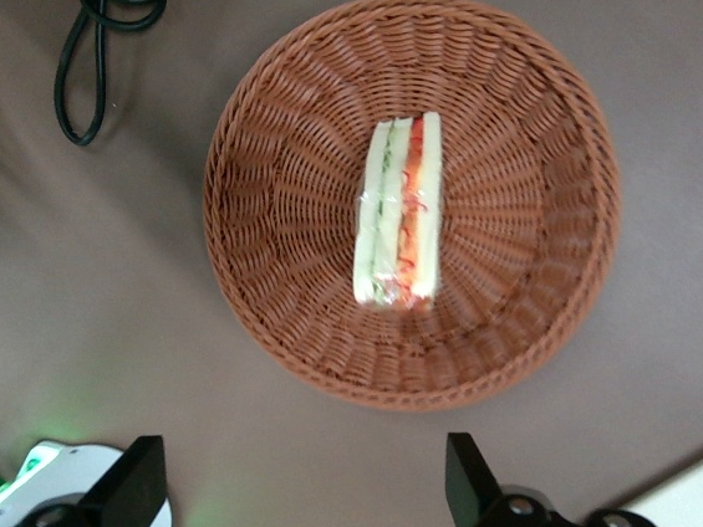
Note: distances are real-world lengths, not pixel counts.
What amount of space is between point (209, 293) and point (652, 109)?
384mm

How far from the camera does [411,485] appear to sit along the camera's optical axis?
0.439 metres

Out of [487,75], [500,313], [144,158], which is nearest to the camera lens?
[487,75]

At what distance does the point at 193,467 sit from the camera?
47.4cm

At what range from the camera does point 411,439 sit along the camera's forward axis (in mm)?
430

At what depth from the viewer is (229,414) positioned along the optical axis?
1.497ft

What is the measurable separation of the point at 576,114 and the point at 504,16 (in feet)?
0.251

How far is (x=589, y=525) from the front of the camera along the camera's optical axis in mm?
98

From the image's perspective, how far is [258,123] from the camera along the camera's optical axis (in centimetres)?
35.9

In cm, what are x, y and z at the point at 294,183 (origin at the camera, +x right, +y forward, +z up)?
(-4.5, 38.8, 6.3)

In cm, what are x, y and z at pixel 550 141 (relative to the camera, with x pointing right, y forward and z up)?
(14.0, 33.6, 8.6)

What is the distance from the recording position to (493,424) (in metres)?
0.414

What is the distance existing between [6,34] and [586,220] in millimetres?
486

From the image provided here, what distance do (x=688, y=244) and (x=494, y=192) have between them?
15.6 cm

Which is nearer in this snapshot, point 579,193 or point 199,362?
point 579,193

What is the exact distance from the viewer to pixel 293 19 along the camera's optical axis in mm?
379

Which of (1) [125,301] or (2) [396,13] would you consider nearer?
(2) [396,13]

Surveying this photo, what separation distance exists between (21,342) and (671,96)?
60.3 cm

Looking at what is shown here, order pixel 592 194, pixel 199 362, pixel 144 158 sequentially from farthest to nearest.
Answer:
pixel 199 362 > pixel 144 158 > pixel 592 194

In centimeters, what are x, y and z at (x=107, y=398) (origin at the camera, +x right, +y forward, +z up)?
(-23.9, 47.4, -13.3)

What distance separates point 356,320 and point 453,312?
0.080m

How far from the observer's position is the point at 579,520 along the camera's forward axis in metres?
0.418

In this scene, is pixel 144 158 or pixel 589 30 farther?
pixel 144 158
